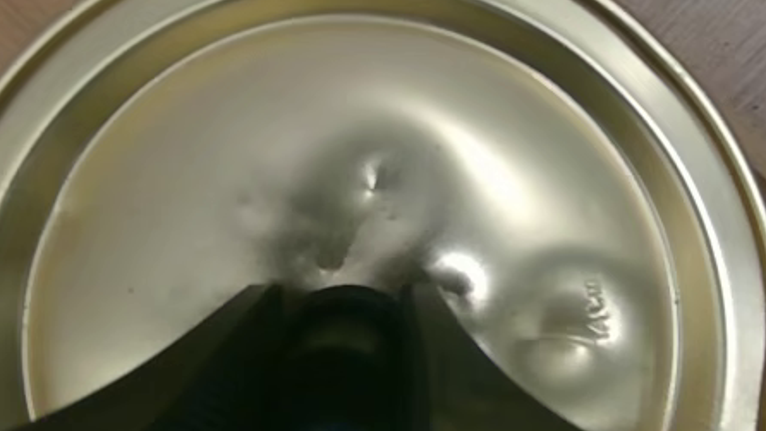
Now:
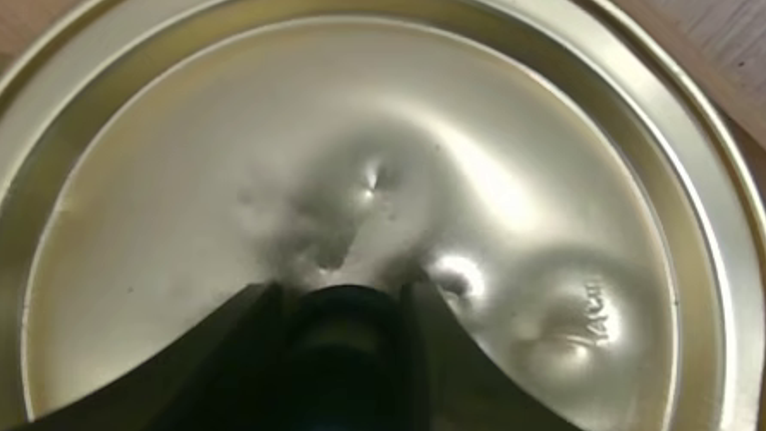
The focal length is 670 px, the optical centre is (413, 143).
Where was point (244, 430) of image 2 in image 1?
on the gripper
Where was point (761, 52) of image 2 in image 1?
out of view
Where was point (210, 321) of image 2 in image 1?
on the gripper
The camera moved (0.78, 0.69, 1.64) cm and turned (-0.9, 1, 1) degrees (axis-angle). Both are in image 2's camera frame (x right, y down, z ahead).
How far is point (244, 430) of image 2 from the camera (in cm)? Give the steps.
In image 1: it moves with the camera, so can't triangulate
Depth by eye ≈ 10.3 cm
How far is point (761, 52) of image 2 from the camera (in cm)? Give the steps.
In image 1: out of view, so can't triangulate
Depth by eye ≈ 19.5 cm
